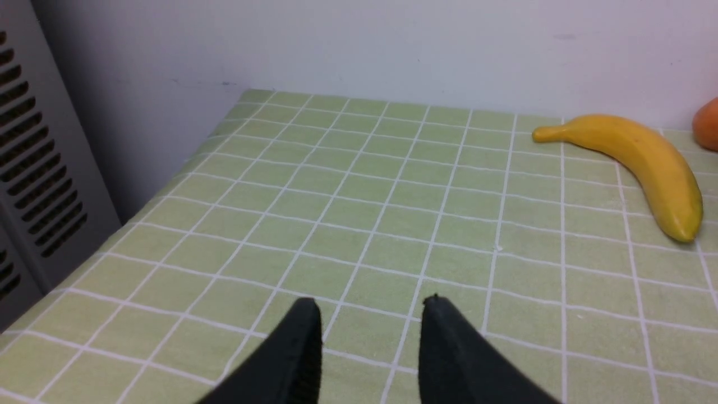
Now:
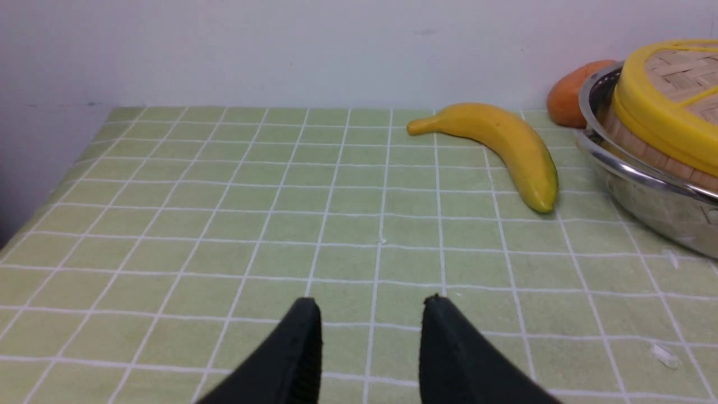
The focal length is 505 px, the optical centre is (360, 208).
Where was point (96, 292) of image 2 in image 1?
[222, 258]
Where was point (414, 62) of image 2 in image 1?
[548, 67]
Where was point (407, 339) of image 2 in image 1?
[520, 353]
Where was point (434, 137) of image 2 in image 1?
[561, 146]
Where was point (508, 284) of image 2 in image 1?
[636, 313]
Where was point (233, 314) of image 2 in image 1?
[345, 299]
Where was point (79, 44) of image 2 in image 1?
[224, 26]
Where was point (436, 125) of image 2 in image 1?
[565, 135]
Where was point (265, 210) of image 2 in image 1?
[380, 202]
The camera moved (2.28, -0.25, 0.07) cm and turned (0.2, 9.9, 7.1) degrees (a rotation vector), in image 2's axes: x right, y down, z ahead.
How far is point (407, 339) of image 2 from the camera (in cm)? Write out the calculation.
Same point in image 1: (520, 353)
Lens distortion: small
Without the rotation = (520, 353) rotated by (-0.2, -9.9, -7.1) degrees = (444, 334)
Parallax in x = 444 - 407 = 37 px
Pixels from centre = 444 - 360 = 84 px
Depth = (focal length · move right - pixels from centre · move ahead) / parallax = (505 · 2.28 - 84 · 0.07) / 37 = (1151.4 - 5.88) / 37 = 1145.52 / 37 = 31.0 cm
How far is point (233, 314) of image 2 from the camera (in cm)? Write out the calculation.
Same point in image 1: (345, 299)
Lens distortion: small
Without the rotation = (345, 299) rotated by (-0.2, -9.9, -7.1) degrees = (268, 309)
Parallax in x = 268 - 233 = 35 px
Pixels from centre = 268 - 360 = -92 px
Depth = (focal length · move right - pixels from centre · move ahead) / parallax = (505 · 2.28 - (-92) · 0.07) / 35 = (1151.4 - (-6.44)) / 35 = 1157.84 / 35 = 33.1 cm
